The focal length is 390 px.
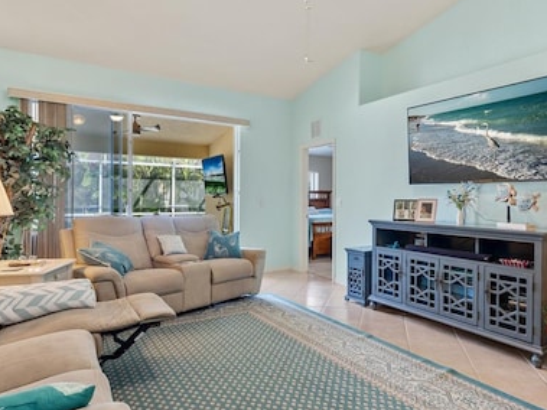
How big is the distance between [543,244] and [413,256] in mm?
1170

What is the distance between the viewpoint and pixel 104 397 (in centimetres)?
156

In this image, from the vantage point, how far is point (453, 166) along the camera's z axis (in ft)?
11.6

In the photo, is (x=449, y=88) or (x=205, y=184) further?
(x=205, y=184)

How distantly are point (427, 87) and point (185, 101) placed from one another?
3225 mm

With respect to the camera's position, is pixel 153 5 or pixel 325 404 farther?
pixel 153 5

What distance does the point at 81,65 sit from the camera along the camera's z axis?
4849mm

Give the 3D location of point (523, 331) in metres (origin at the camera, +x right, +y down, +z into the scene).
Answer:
(1.83, 0.92, 2.66)

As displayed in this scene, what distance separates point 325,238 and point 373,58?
3.66 metres

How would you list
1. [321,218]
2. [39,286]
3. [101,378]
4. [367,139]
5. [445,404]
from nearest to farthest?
[101,378] < [445,404] < [39,286] < [367,139] < [321,218]

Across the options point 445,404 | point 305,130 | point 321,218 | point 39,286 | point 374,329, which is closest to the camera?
point 445,404

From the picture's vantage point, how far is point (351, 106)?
4933 mm

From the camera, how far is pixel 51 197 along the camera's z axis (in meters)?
4.12

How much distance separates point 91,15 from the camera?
393 centimetres

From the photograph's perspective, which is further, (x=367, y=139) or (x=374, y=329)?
(x=367, y=139)

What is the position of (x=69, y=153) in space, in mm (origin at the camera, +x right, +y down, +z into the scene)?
(-2065, -543, 4294)

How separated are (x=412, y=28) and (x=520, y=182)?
2.27 metres

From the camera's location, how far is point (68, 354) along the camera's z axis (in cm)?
191

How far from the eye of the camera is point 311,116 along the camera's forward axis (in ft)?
19.0

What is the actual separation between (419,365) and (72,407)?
224 cm

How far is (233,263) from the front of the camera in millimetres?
4346

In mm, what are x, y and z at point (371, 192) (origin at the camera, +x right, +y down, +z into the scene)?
(1230, -157, 4659)

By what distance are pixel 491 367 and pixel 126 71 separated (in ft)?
16.5
